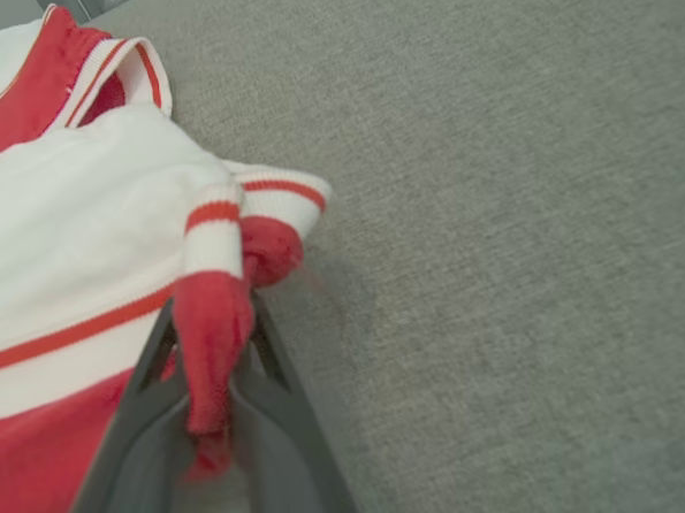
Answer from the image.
### From the spot at <345, 74>, how far is the spot at <669, 18>?
Options: 0.02 m | 0.04 m | 0.09 m
0.09 m

### How far is it from the spot at <435, 154> over to the spot at <526, 59>?
Options: 0.03 m | 0.02 m | 0.04 m
0.04 m

### The spot at <435, 154> — depth?
Options: 0.47 m | 0.28 m | 0.10 m | 0.17 m
0.17 m

### From where this photo was taken, how far away is the spot at <526, 59>?
Options: 0.18 m | 0.10 m
0.18 m

### Guess how far the spot at <669, 18> is from the lens.
Options: 0.04 m | 0.18 m | 0.09 m
0.18 m

### Which would the camera see as farther away: the spot at <395, 167> or the spot at <488, 482>?
Options: the spot at <488, 482> | the spot at <395, 167>
the spot at <395, 167>

### What's the z-distance of the spot at <316, 115> from the camera?
Options: 0.19 m | 0.36 m
0.19 m

